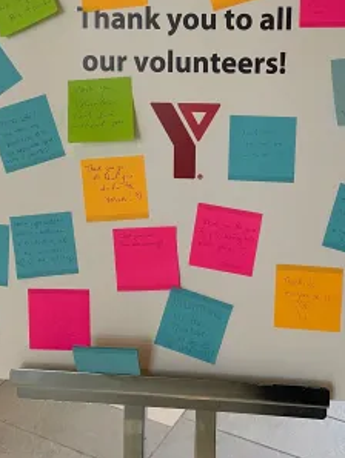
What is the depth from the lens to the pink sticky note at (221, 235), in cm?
93.0
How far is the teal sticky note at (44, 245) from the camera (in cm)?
96.3
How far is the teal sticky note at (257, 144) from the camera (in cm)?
90.4
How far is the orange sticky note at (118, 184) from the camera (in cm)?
93.9
